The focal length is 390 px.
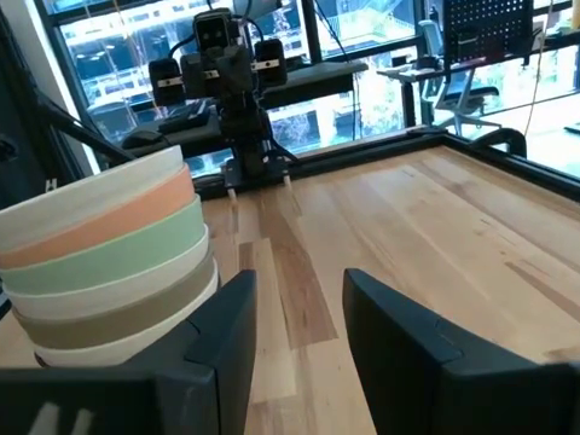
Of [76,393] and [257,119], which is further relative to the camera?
[257,119]

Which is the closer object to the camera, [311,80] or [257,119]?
[257,119]

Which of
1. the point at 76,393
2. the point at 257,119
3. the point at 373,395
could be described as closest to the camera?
the point at 76,393

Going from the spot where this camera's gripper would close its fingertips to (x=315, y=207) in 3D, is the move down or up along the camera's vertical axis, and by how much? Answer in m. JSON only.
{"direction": "up", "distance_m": 0.035}

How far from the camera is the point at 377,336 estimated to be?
82mm

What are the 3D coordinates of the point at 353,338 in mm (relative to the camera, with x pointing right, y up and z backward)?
(15, -30, -98)

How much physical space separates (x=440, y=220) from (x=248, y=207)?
1.021 feet

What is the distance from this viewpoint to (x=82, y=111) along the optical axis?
340.1 centimetres

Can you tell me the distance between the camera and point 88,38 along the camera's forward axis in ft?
10.691

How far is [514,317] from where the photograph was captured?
1.087 feet

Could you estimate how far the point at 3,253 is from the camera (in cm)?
22.4

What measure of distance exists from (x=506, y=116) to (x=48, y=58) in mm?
3937

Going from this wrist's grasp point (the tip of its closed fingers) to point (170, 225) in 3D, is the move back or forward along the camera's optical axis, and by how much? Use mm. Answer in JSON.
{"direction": "forward", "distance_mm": 146}

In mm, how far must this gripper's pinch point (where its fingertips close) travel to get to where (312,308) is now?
288

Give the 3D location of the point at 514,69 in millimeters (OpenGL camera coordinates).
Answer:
(1888, 1252, -3412)

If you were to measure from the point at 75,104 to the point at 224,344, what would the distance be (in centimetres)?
390.3

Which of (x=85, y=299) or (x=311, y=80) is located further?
(x=311, y=80)

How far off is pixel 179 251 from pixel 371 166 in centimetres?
55.3

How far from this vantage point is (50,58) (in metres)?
3.122

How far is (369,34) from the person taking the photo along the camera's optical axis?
366.3cm

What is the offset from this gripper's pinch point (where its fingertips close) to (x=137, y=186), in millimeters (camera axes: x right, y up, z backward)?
(-98, 37, -125)

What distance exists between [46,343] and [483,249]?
0.411 meters

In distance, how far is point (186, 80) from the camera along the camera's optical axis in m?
0.530

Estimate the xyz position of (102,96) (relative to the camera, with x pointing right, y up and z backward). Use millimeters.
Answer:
(-1701, 1097, -3436)

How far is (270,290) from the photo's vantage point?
1.412 feet

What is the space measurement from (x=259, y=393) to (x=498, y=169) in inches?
20.04

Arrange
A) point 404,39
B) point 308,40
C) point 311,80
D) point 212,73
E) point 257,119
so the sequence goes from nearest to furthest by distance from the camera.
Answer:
point 212,73 → point 257,119 → point 311,80 → point 308,40 → point 404,39
